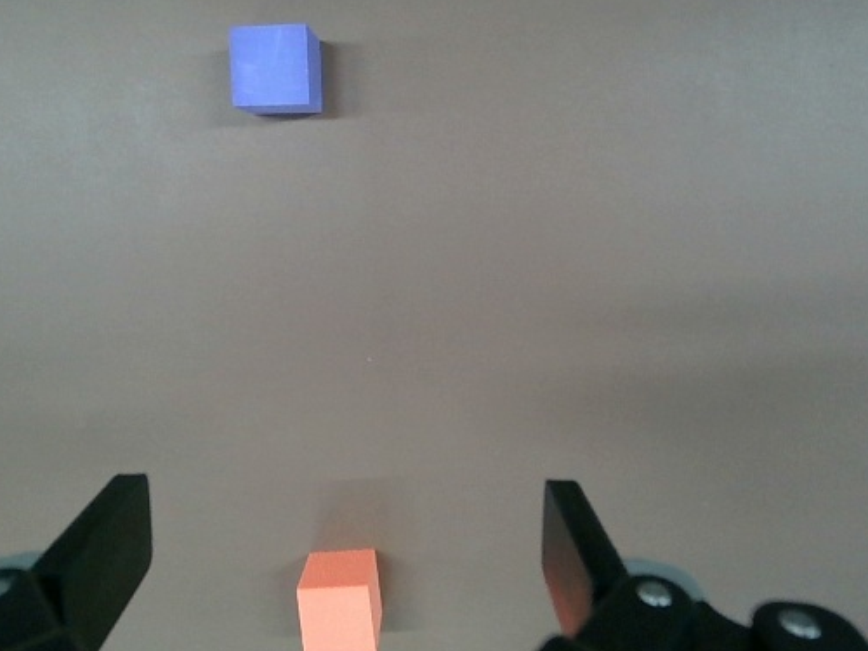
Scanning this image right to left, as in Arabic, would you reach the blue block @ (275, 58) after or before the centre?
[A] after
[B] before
A
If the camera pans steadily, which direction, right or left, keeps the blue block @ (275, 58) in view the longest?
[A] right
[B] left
B
